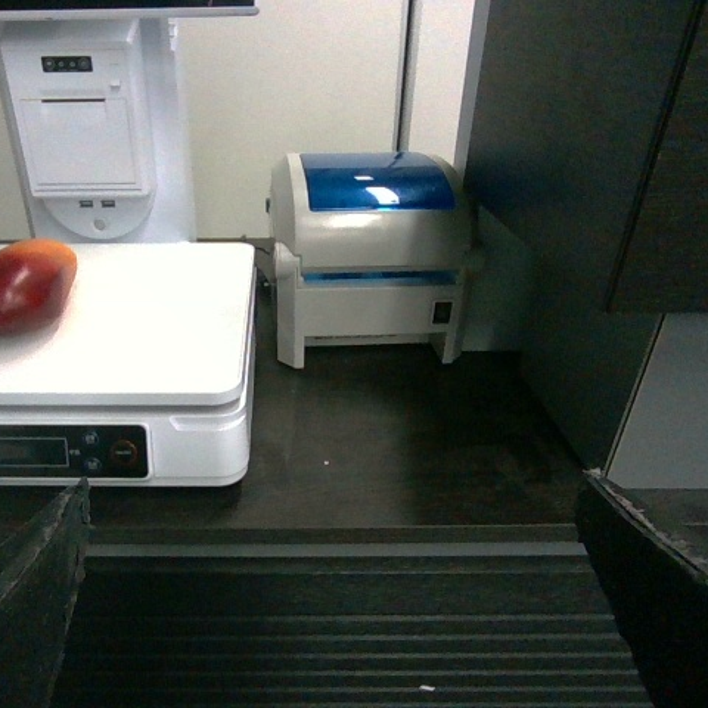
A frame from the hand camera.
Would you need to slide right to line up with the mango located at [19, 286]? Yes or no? No.
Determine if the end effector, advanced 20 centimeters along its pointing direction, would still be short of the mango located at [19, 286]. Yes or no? Yes.
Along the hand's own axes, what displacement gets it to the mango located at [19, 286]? 18.0 centimeters to the left, 8.2 centimeters down, 29.3 centimeters forward.
